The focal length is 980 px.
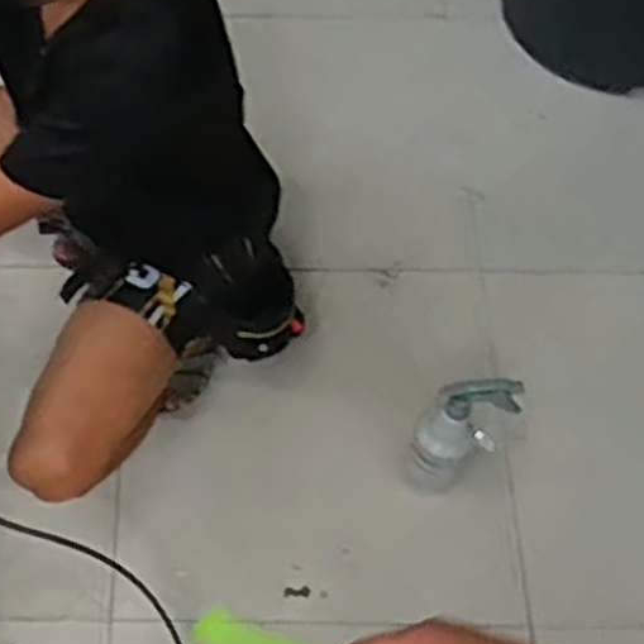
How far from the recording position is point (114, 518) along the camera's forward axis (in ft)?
4.517

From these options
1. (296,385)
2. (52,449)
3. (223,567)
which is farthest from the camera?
(296,385)

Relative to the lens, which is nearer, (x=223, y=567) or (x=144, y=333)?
(x=144, y=333)

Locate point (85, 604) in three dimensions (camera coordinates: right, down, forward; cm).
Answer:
(-32.8, 39.3, 132.0)

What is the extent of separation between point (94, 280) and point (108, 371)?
7.38 inches

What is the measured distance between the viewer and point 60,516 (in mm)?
1375

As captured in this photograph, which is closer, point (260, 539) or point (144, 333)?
point (144, 333)

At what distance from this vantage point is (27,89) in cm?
117.2

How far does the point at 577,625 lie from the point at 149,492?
65.7 cm

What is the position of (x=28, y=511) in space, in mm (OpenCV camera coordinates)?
(-421, 273, 1359)

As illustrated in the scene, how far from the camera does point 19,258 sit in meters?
1.596

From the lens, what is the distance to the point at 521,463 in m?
1.505

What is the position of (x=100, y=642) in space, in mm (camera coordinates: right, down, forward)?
(-304, 441, 1309)

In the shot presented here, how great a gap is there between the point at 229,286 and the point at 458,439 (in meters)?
0.368

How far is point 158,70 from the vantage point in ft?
3.799

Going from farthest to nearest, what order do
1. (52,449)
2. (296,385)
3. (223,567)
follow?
(296,385) → (223,567) → (52,449)

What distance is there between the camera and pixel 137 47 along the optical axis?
113.4cm

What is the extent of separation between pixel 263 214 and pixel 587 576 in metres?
0.711

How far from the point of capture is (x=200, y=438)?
150.4 centimetres

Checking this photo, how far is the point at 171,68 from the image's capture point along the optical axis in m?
1.164

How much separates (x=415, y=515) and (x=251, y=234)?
21.31 inches

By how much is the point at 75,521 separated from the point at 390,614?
0.465m
